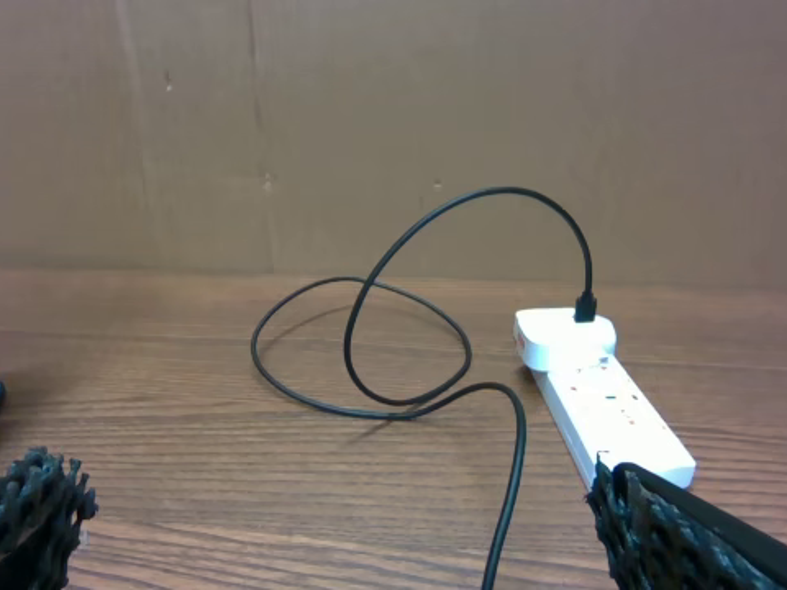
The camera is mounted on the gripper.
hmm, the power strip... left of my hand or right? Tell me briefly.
Right.
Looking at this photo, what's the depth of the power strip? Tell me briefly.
Roughly 13.7 inches.
